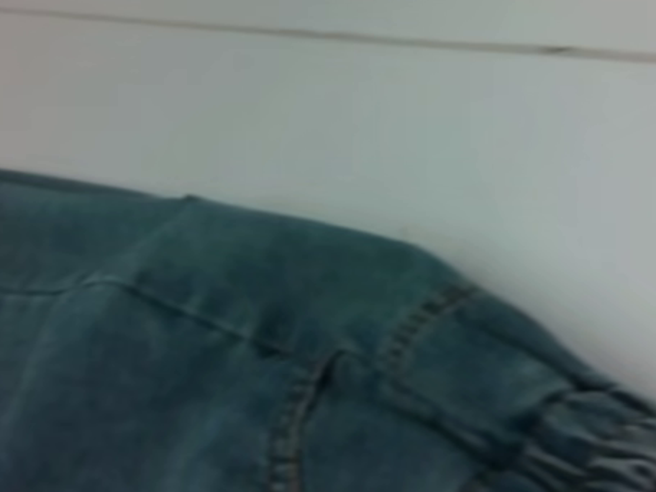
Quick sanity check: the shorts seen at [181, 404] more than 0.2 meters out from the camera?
Yes
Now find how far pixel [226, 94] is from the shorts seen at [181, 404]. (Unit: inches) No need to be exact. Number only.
7
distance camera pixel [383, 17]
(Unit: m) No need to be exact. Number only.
0.42
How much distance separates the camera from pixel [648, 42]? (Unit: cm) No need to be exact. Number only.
35
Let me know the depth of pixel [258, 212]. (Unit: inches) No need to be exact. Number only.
15
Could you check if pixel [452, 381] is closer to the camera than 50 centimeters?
Yes
